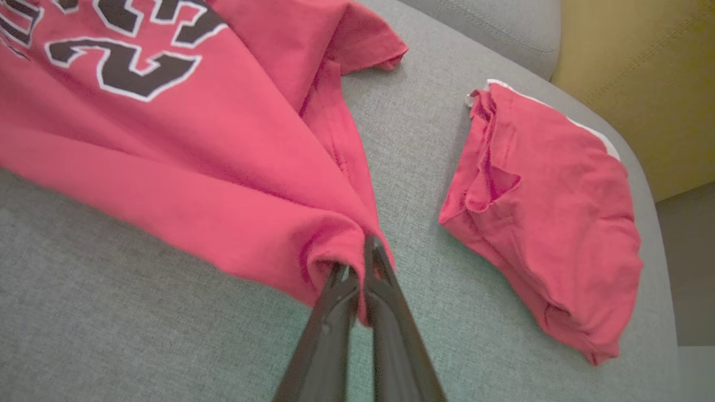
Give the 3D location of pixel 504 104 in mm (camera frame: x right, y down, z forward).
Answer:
(102, -83, 189)

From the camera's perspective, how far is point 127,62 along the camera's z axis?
0.470 ft

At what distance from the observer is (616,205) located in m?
0.209

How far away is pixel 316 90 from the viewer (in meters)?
0.181

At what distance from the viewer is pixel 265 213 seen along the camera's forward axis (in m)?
0.111

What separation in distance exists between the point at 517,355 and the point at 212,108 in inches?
8.91

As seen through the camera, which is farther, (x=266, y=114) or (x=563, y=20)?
(x=563, y=20)

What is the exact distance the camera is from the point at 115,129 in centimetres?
13.4

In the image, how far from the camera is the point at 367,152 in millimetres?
186

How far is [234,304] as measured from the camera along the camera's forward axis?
140 millimetres

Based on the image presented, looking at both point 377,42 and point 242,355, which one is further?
point 377,42

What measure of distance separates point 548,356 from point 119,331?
0.246 meters

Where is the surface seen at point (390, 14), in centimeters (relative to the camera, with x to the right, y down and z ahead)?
(3.1, -20.2, 26.2)

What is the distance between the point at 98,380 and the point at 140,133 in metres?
0.119

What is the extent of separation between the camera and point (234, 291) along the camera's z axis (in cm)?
14.1

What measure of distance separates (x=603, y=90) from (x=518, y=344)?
1.417 ft

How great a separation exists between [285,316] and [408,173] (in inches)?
4.72

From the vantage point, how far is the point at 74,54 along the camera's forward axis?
0.452ft

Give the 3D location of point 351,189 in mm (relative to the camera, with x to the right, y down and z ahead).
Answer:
(-3, -16, 130)

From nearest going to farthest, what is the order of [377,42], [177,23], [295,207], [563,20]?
[295,207], [177,23], [377,42], [563,20]

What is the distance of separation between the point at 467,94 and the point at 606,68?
31.2 cm

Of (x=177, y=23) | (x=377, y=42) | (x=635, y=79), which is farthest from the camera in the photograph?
(x=635, y=79)

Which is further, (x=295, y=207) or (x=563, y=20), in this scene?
(x=563, y=20)
